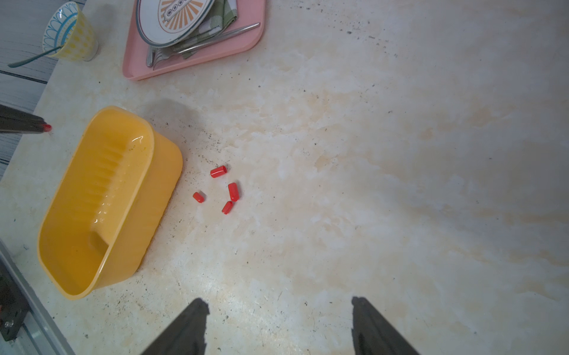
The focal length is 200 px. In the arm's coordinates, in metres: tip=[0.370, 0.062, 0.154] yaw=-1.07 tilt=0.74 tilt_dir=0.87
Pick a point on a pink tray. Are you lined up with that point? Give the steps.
Pink tray: at (247, 16)
Where the gripper would land if lowered straight down: (321, 260)
Gap right in the picture ≈ -0.105 m
Gap up in the picture ≈ 0.350 m
Picture right, in the arm's axes = (cos(yaw), sin(yaw)) = (cos(-1.07), sin(-1.07)) = (0.480, -0.877)
Picture up, in the arm's axes = (-sin(yaw), cos(yaw)) = (0.877, 0.480)
Move = gap right × picture right + gap up × picture up = -0.105 × (0.480, -0.877) + 0.350 × (0.877, 0.480) = (0.257, 0.260) m
Goal = tip + move = (0.370, 0.062) + (0.257, 0.260) = (0.627, 0.322) m
Length of the move = √(0.257² + 0.260²) = 0.366 m
Lined up (within 0.02 m)? 0.366 ≥ 0.02, so no
